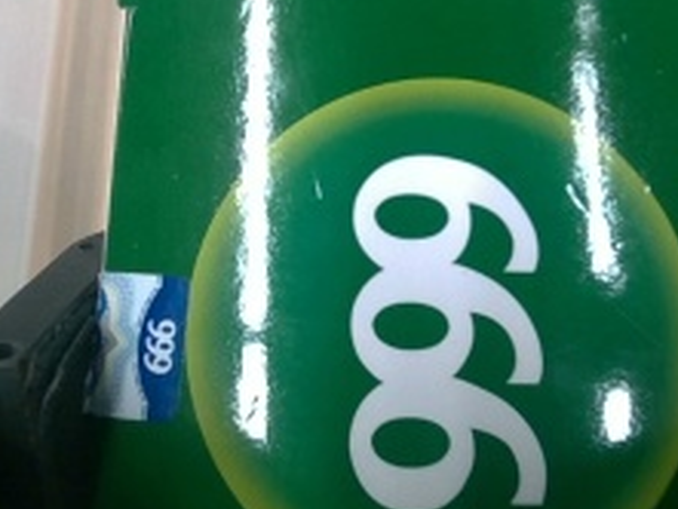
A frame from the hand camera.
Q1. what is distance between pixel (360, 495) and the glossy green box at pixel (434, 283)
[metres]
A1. Approximately 0.024m.

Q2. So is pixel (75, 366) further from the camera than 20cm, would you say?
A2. Nope.

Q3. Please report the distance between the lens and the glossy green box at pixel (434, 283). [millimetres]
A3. Approximately 73mm.

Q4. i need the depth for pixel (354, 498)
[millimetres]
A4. Approximately 73mm.

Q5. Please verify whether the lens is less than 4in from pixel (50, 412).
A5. Yep.

